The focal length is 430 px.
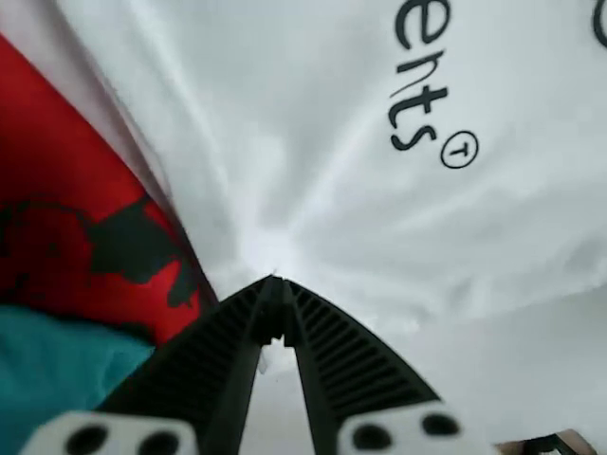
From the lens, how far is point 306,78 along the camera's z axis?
123 millimetres

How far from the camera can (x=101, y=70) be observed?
0.374 ft

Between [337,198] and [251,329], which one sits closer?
[251,329]

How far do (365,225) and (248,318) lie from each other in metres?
0.062

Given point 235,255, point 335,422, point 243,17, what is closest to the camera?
point 335,422

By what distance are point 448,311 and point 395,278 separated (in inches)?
1.20

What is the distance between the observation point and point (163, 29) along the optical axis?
0.365 feet

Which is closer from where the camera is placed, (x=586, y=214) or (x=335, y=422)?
(x=335, y=422)

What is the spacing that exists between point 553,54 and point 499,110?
0.020 meters

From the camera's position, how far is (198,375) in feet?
0.296

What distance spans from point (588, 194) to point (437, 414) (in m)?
0.121

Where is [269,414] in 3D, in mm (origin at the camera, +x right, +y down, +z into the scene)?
(-11, 90, 201)

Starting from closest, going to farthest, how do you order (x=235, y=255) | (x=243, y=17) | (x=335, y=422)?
(x=335, y=422) → (x=243, y=17) → (x=235, y=255)

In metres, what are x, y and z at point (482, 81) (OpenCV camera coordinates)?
(0.057, -0.042, 0.130)

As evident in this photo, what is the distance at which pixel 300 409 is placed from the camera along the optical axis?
20.1 centimetres

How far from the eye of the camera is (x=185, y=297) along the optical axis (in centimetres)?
14.9

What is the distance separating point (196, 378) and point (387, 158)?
3.59 inches

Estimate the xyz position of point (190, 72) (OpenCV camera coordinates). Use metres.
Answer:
(-0.028, -0.041, 0.119)

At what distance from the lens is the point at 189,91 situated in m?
0.122

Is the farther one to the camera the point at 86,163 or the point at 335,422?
the point at 86,163

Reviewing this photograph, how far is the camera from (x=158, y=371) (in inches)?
3.59

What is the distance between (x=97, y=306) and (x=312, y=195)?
78mm

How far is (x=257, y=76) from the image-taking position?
121 millimetres
